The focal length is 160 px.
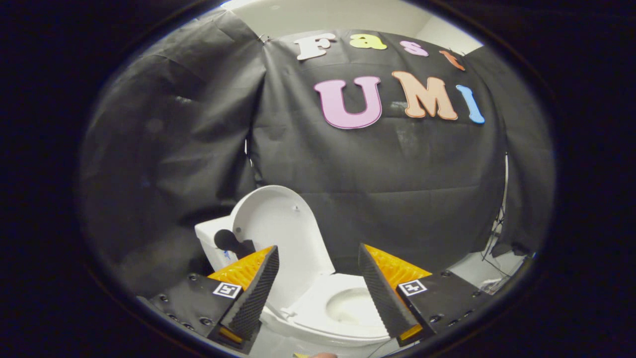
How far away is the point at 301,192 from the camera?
738mm

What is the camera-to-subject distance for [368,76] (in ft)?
1.894

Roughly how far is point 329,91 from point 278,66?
0.406 m

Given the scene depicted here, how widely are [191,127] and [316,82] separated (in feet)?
2.001

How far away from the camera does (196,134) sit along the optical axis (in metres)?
0.429

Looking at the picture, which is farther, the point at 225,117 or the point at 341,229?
the point at 341,229

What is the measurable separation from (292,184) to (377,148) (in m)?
0.418

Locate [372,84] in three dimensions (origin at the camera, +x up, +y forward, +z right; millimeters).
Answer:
(530, 581, 228)

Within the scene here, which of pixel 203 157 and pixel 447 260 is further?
pixel 447 260

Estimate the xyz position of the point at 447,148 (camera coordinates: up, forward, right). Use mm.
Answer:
(193, 568, 573)

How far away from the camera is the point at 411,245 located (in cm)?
65.6

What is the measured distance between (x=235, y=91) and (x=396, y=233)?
106.1 cm

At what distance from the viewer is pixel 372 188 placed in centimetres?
66.6

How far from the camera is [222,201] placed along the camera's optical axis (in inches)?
19.30

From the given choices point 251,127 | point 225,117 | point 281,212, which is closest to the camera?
point 281,212

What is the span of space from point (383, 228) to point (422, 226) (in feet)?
0.639

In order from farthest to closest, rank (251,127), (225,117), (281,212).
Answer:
(251,127) → (225,117) → (281,212)

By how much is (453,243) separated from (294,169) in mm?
963

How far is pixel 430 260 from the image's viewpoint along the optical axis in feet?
2.120

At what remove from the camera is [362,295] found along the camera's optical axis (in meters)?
0.398

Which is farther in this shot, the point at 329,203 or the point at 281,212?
the point at 329,203

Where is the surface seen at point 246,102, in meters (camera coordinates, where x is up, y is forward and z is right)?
(0.449, 0.611, -0.357)

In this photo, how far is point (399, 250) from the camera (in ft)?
2.200
